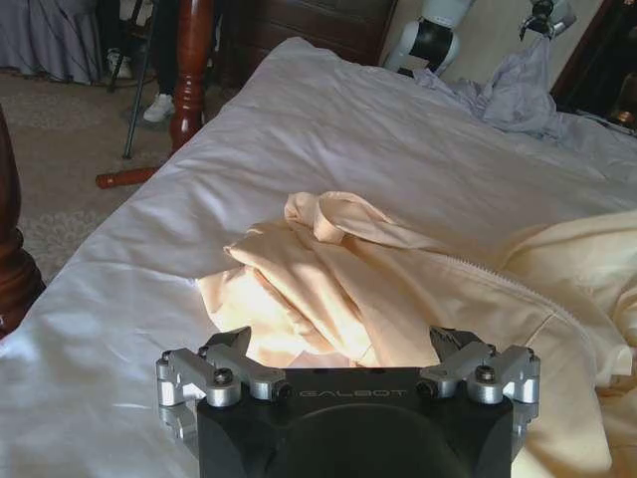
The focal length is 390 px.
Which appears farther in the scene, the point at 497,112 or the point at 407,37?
the point at 407,37

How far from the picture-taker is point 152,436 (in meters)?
0.241

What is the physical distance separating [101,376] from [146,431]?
0.050m

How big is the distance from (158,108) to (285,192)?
1.882 metres

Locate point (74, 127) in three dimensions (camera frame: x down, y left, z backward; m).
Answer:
(-0.541, 1.142, -1.804)

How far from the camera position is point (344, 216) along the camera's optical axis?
1.332 ft

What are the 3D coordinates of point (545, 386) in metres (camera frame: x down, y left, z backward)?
(0.098, -0.156, -0.269)

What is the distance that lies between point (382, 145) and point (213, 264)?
50.3 cm

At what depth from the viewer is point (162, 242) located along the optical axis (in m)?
0.384

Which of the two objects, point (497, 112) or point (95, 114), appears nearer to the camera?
point (497, 112)

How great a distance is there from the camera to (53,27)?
2.038 metres

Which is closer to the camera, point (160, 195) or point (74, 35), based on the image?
point (160, 195)

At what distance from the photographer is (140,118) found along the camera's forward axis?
2.077m

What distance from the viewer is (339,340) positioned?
1.034ft

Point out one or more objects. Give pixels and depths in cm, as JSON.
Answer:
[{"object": "garment", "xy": [378, 289], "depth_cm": 32.2}]

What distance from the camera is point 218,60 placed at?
290.5 cm

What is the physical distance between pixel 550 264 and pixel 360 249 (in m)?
0.218

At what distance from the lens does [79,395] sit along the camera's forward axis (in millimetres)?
243
